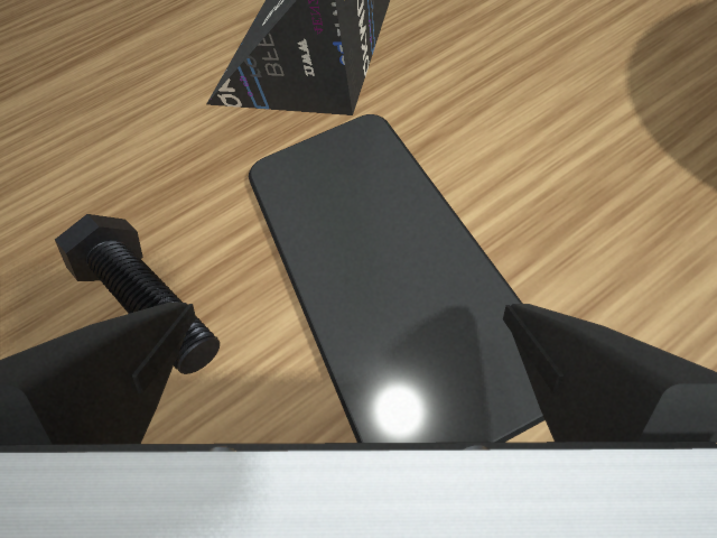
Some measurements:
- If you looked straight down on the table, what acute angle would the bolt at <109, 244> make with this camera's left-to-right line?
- 41 deg.
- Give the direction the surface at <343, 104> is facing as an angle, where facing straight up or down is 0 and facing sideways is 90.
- 90 deg.
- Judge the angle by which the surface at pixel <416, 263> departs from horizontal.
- 0 deg.
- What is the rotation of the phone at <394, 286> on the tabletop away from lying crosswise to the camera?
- 65 deg.
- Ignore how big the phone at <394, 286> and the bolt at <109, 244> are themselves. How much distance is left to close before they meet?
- 3.0 centimeters.
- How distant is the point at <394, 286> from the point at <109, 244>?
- 11.1 centimeters.
